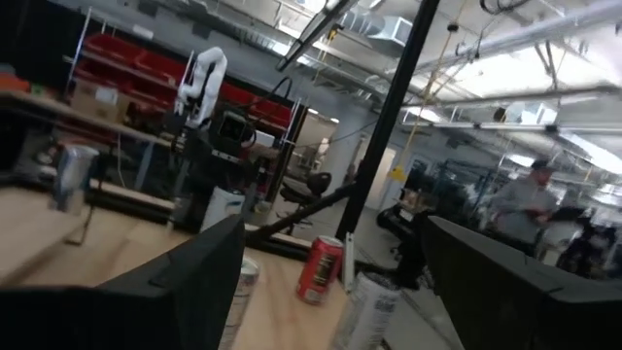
the red can near x=323, y=266 width, estimated (centimetres): 6.1
the white can near x=374, y=296–the red can near x=323, y=266 distance (centimetres): 22.4
max dimension of the red can near x=323, y=266 (centimetres): 13.3
